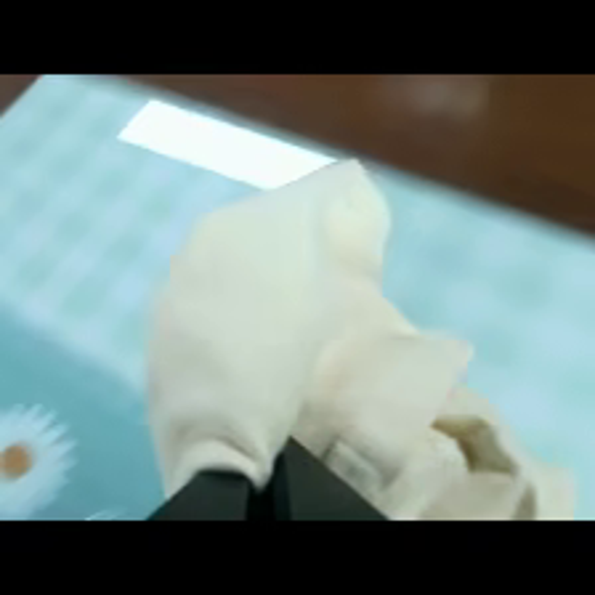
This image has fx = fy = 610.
How far away from the viewer does the spot at [580, 317] sit? Use meters.
Answer:
0.551
Need to know if the spot at [559, 407] is further from the camera than the spot at [49, 309].
Answer:
Nope.
How far is it from the spot at [123, 248] over to the spot at [569, 428]? Use meters.
Answer:
0.490
how much deeper in the frame is the spot at [123, 248] than the spot at [421, 290]
Use meters.
Answer:
0.108
I want the one farther from the camera, the spot at [253, 150] or the spot at [569, 428].
Answer:
spot at [253, 150]
How far is the spot at [253, 150] to the spot at [421, 290]? Use meters.
Answer:
0.280
If I drew a straight line from the spot at [49, 309] to the spot at [559, 407], how long would it be? Use meters.
Answer:
0.523
